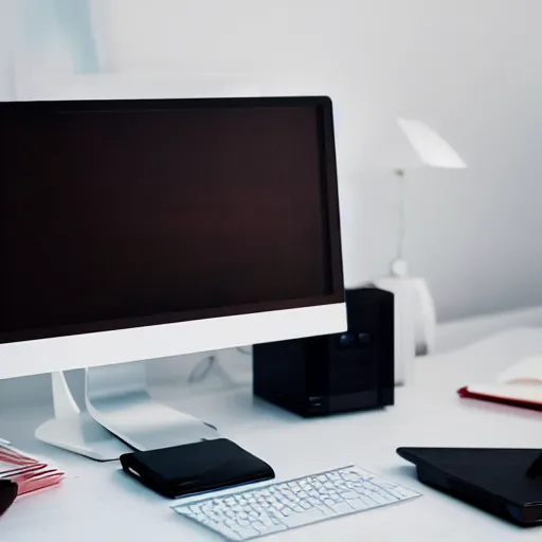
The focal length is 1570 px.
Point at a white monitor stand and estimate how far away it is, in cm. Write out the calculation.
Pixel: (116, 416)
Endpoints: (55, 410), (216, 431)
Apparent size = √((216 − 55)² + (431 − 410)²) = 162 px
Physical size ≈ 20.4 cm
Depth = focal length × physical size ÷ apparent size = 1570 × 20.4 ÷ 162 = 197.7 cm
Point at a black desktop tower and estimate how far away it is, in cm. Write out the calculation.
Pixel: (333, 362)
Endpoints: (263, 398), (393, 332)
Apparent size = √((393 − 263)² + (398 − 332)²) = 146 px
Physical size ≈ 19.2 cm
Depth = focal length × physical size ÷ apparent size = 1570 × 19.2 ÷ 146 = 206.5 cm
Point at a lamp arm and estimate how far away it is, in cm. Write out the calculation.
Pixel: (401, 214)
Endpoints: (401, 169), (401, 262)
Apparent size = 262 − 169 = 93 px
Physical size ≈ 14.5 cm
Depth = focal length × physical size ÷ apparent size = 1570 × 14.5 ÷ 93 = 244.8 cm
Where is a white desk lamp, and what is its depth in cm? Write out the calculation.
Pixel: (399, 267)
Endpoints: (403, 381), (422, 123)
Apparent size = √((422 − 403)² + (381 − 123)²) = 259 px
Physical size ≈ 38.6 cm
Depth = focal length × physical size ÷ apparent size = 1570 × 38.6 ÷ 259 = 234.0 cm
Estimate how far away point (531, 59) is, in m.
2.657
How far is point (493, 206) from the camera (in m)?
2.664
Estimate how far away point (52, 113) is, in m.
1.834
